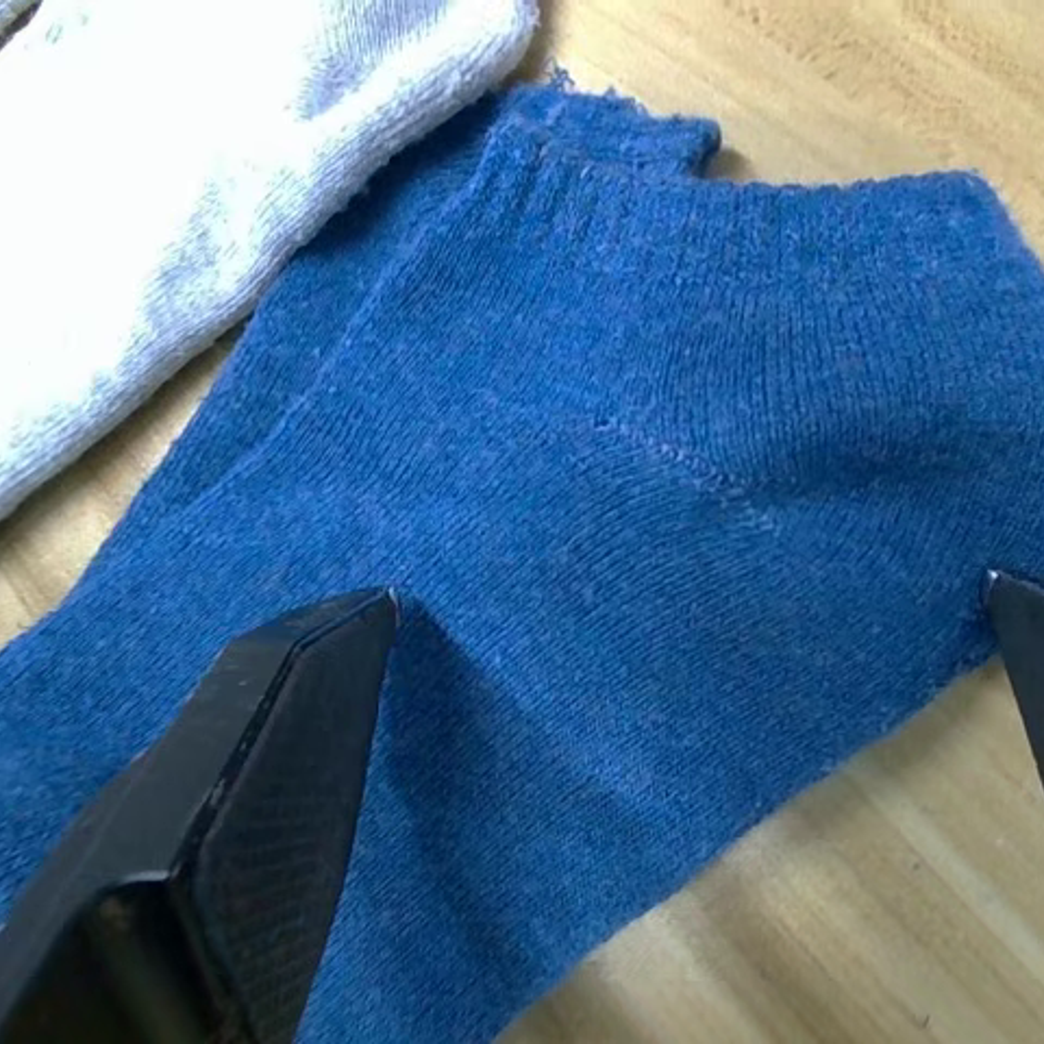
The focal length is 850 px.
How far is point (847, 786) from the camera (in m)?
0.109
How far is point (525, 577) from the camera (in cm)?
10.3
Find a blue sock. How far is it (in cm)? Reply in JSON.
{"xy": [647, 588], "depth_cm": 10.1}
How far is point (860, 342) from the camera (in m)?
0.104
